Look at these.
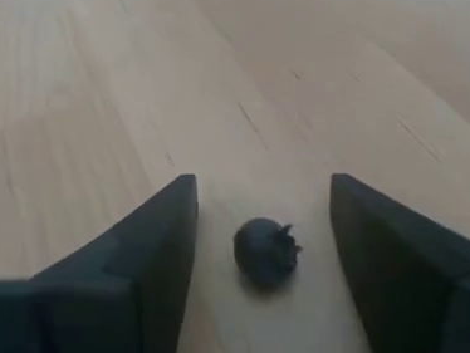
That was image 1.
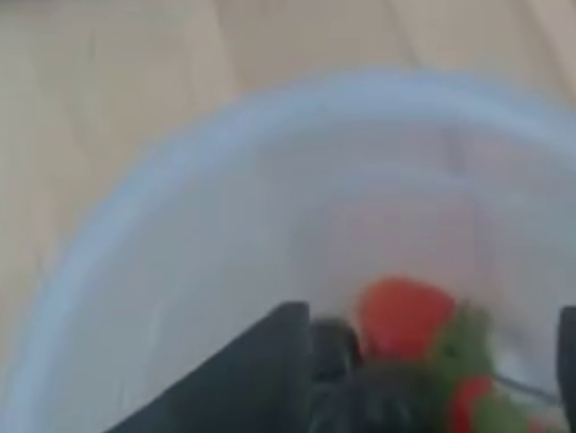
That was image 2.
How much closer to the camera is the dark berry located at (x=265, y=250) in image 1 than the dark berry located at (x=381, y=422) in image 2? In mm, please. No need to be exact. 45 millimeters
